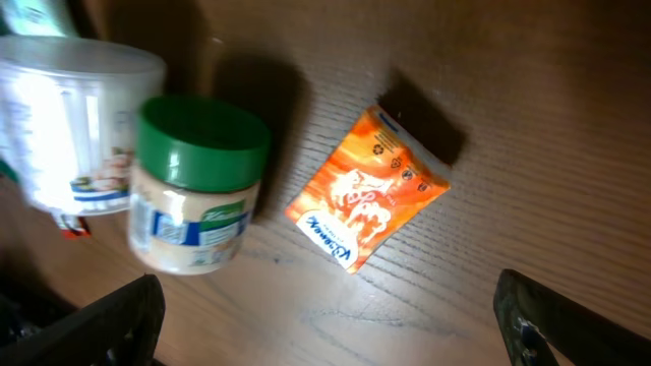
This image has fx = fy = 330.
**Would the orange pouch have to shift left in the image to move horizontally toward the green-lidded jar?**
Yes

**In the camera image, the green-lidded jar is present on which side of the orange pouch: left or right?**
Left

